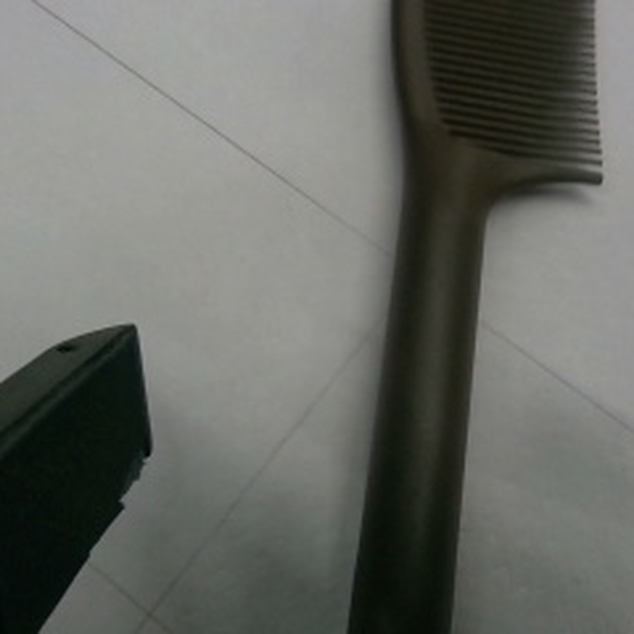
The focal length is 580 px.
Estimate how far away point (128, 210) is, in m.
0.136
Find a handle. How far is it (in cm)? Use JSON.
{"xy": [413, 487], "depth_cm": 11.0}
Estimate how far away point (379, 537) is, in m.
0.109
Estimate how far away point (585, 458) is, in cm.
12.5
